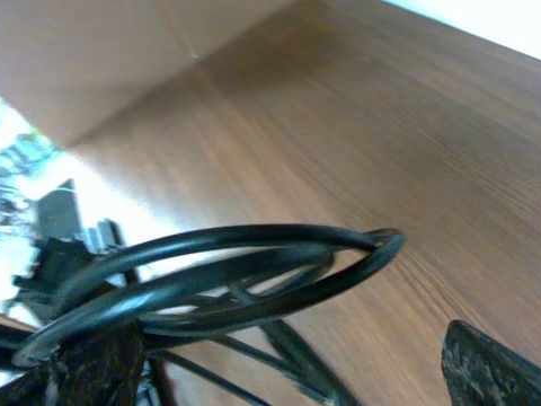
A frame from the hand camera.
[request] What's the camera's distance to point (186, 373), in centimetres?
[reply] 47.9 cm
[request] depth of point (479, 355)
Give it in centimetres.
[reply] 7.4 cm
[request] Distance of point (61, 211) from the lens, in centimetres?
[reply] 217.1 cm
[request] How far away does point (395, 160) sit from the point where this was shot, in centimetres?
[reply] 55.1 cm
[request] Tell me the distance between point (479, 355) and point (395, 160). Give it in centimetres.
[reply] 50.9 cm
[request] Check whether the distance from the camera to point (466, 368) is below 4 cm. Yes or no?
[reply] No
